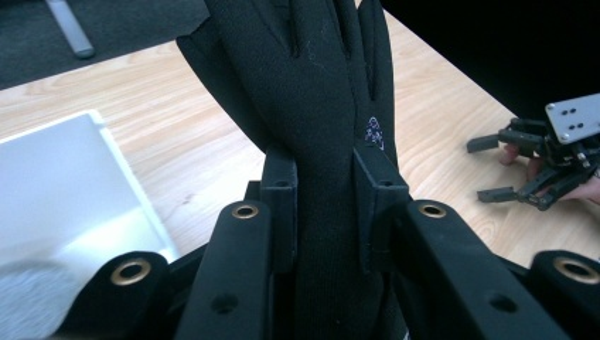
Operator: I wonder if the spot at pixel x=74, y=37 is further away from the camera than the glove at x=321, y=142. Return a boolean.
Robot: True
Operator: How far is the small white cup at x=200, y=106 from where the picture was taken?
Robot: No small white cup visible
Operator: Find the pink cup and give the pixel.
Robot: Pink cup not visible
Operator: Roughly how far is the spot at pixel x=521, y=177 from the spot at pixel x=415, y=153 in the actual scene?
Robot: Approximately 16.8 centimeters
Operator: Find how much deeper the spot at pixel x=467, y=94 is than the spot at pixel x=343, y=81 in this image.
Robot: Approximately 42.9 centimeters
